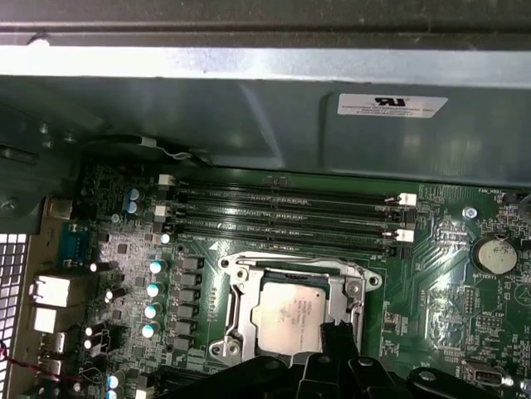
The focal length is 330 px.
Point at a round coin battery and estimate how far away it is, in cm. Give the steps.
Location: (495, 255)
Endpoints: (480, 269), (509, 241)
Span in the image = √((509 - 480)² + (269 - 241)²) = 40 px
Physical span ≈ 2.3 cm
Distance from the camera = focal length × physical span / span in the image = 330 × 2.3 / 40 = 19.0 cm
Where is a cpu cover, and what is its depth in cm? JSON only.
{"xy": [250, 287], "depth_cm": 20.6}
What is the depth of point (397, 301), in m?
0.20
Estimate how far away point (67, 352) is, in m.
0.22
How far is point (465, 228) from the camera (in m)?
0.20
